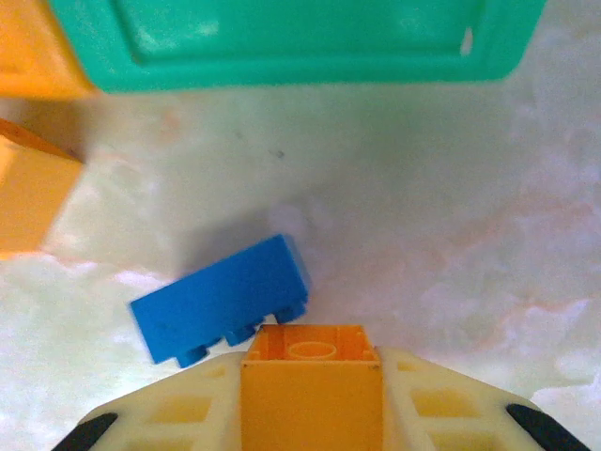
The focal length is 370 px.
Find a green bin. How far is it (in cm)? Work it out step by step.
Location: (300, 47)
Endpoints: (71, 46), (527, 46)
Span in pixels = 527 - 71 = 456 px
Real span ≈ 12.0 cm
Distance = focal length · real span / span in pixels = 370 · 12.0 / 456 = 9.7 cm
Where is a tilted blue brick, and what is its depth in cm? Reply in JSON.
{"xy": [221, 312], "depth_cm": 10.1}
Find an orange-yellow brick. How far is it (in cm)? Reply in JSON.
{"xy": [312, 366], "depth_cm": 7.3}
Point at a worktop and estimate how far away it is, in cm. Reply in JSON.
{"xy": [451, 235], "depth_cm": 12.9}
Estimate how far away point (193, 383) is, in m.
0.074
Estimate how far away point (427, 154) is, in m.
0.130
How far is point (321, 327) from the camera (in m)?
0.099
